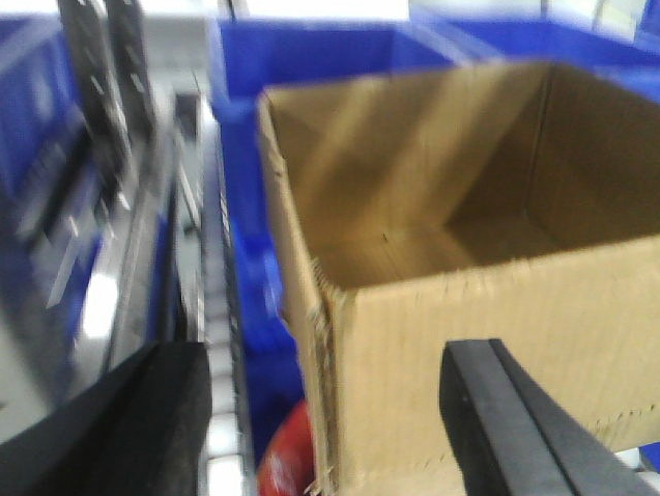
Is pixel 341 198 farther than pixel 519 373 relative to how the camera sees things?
Yes

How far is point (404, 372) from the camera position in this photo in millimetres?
253

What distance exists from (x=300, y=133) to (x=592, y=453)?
1.508 ft

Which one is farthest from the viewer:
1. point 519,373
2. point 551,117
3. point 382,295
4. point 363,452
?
point 551,117

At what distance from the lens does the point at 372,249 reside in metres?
0.588

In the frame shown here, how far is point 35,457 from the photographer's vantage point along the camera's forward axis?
7.2cm

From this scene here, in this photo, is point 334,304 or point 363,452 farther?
point 363,452

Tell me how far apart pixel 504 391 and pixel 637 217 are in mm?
455

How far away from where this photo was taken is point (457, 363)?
0.328ft

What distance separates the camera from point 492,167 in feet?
1.916

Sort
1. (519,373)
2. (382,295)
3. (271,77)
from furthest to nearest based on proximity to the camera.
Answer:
(271,77)
(382,295)
(519,373)

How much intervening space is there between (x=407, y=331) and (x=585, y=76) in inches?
14.50

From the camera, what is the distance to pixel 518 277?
240 mm

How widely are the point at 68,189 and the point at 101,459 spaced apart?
0.740 m

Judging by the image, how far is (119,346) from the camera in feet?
1.425

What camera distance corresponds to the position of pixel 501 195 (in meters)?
0.611

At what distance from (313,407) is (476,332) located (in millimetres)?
120

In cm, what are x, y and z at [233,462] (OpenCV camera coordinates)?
(-7.1, 15.7, 38.6)

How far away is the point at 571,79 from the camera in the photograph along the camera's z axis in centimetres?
46.9

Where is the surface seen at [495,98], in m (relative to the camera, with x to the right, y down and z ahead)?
(0.169, -0.153, 0.524)

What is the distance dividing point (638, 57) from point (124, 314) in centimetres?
82.5

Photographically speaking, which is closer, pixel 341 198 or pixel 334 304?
pixel 334 304

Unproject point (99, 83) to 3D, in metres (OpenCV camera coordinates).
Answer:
(-0.365, -0.261, 0.800)
